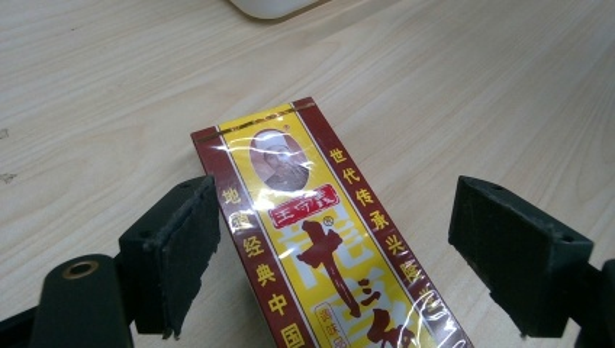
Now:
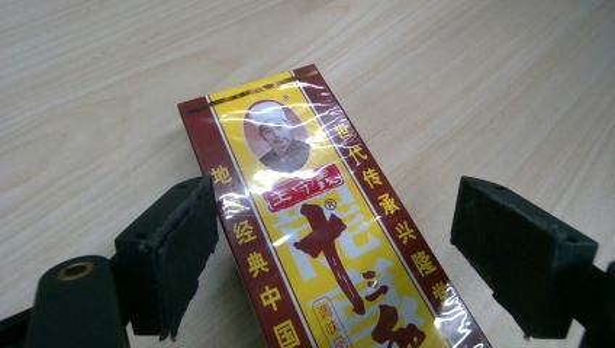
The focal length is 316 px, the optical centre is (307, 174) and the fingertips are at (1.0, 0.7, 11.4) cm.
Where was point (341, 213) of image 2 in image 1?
[338, 229]
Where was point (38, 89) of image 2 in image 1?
[60, 119]
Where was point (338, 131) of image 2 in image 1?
[333, 156]
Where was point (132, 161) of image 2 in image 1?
[147, 184]
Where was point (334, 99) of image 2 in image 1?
[328, 127]
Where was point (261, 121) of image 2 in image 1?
[265, 148]
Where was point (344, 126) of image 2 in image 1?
[338, 152]
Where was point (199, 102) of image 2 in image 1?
[210, 131]
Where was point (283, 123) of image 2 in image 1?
[285, 150]
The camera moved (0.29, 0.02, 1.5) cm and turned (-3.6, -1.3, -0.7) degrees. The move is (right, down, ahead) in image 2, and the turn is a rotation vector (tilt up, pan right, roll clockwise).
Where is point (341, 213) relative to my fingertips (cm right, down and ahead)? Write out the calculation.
In image 1: (338, 229)
Lens distortion: small
Without the rotation = (338, 229) rotated by (3.6, 1.3, 0.7) degrees = (344, 209)
Shift in y = 209 - 213 = -4 px, too small to triangulate
Depth by eye ≈ 10.6 cm
Right of the camera = (x - centre x) · depth / focal length = (341 - 307) · 10.6 / 316 = 1.1 cm
Down from the camera = (y - centre y) · depth / focal length = (213 - 174) · 10.6 / 316 = 1.3 cm
From the fingertips = (right, down, depth) - fingertips = (1.1, 1.3, 10.6) - (1.0, 0.7, 11.4) = (0.1, 0.6, -0.8) cm
Is that point where the fingertips would close? yes
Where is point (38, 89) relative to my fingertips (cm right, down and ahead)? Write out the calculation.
In image 1: (60, 119)
Lens distortion: small
Without the rotation = (60, 119) rotated by (3.6, 1.3, 0.7) degrees = (69, 96)
Shift in x = 69 - 38 = 31 px
Pixels from centre = 69 - 307 = -238 px
Depth = (focal length · move right - pixels from centre · move ahead) / shift = (316 · 0.29 - (-238) · 1.5) / 31 = (91.64 - (-357)) / 31 = 448.64 / 31 = 14.5 cm
Right of the camera ≈ -12.5 cm
Down from the camera ≈ -4.0 cm
From the fingertips = (right, down, depth) - fingertips = (-12.5, -4.0, 14.5) - (1.0, 0.7, 11.4) = (-13.5, -4.7, 3.1) cm
Is that point where the fingertips would close? no
